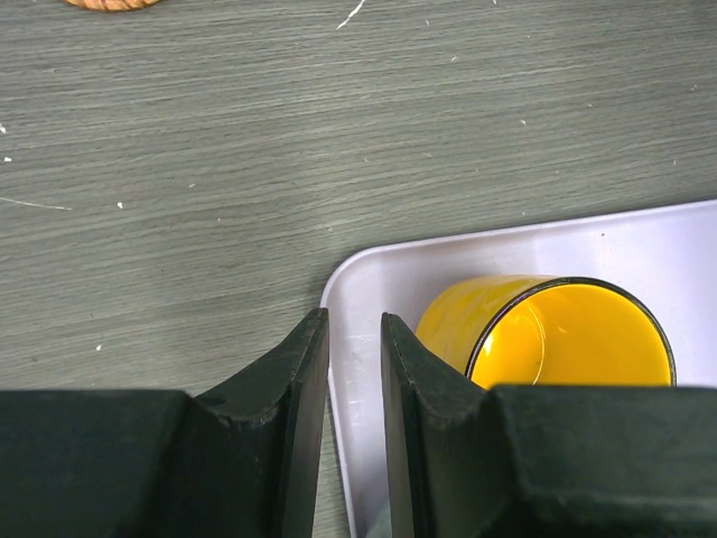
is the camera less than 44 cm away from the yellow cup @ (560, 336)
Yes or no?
Yes.
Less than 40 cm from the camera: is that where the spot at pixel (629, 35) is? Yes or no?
Yes.
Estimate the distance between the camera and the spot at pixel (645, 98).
26.5 cm.
